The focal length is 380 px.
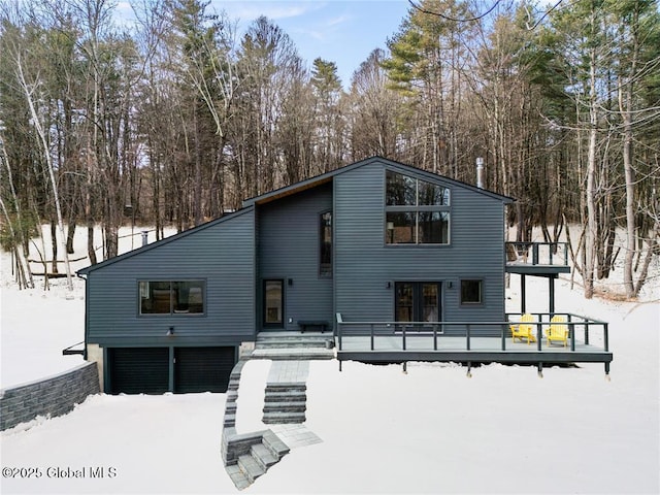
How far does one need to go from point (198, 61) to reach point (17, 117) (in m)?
9.15

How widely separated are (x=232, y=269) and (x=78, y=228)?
21665 millimetres

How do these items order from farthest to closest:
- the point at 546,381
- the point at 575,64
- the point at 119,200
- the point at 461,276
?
the point at 119,200 → the point at 575,64 → the point at 461,276 → the point at 546,381

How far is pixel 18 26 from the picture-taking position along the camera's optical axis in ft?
53.1

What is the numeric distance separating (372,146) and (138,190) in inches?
670

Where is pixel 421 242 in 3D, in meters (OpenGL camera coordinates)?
(2.45, 0.12, -10.05)

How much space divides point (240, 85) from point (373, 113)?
24.0 feet

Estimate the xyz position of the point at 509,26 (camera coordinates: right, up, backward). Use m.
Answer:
(7.84, 9.63, -16.34)

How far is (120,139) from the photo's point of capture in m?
21.8

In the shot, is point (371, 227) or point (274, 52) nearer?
point (371, 227)

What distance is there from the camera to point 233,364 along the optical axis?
10242 millimetres

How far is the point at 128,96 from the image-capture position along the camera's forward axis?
1802cm

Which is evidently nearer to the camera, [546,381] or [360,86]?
[546,381]

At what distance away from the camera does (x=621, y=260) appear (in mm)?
20344

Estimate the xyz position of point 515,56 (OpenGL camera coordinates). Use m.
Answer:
(8.16, 8.44, -16.55)

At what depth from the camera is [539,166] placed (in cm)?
2212

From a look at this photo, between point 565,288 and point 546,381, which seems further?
point 565,288

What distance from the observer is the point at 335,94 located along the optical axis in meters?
23.4

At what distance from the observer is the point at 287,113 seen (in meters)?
20.7

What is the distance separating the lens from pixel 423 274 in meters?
10.0

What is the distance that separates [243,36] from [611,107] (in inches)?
667

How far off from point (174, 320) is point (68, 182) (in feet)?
50.4

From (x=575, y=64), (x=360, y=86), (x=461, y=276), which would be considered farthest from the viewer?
(x=360, y=86)
